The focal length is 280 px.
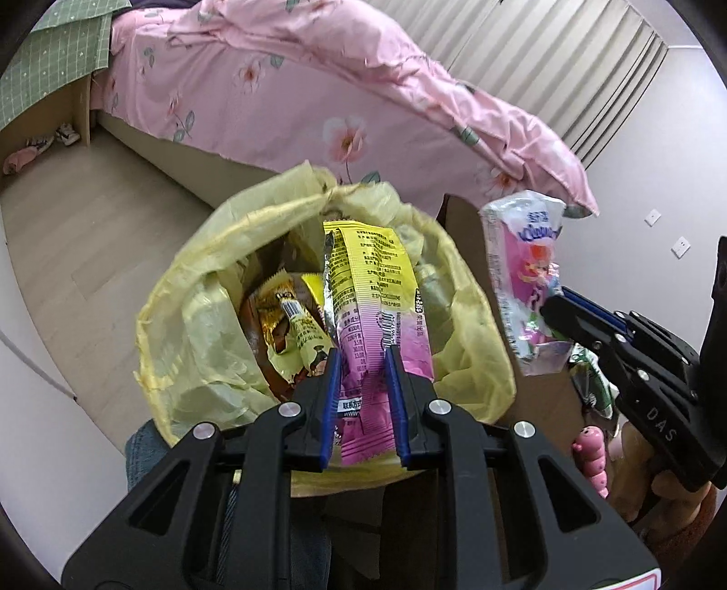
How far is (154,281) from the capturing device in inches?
24.04

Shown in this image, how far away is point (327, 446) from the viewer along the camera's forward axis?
0.070m

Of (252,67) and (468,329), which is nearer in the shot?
(468,329)

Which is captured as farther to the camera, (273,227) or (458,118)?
(458,118)

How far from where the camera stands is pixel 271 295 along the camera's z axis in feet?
0.702

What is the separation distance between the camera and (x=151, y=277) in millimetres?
612

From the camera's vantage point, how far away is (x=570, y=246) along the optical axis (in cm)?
144.7

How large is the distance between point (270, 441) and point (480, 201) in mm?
540

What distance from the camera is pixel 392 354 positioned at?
0.369 ft

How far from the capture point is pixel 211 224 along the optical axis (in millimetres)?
170

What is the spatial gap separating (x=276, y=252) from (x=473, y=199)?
16.16 inches

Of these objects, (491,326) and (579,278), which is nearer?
(491,326)

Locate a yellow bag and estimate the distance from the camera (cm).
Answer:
(218, 254), 16.0 cm

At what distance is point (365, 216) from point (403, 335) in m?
0.134

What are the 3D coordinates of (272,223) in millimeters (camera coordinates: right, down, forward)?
(-59, -45, 180)

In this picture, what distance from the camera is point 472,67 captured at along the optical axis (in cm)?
148.6

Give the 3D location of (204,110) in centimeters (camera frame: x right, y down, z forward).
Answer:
(-42.3, -48.8, 55.2)

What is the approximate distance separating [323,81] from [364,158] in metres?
0.189
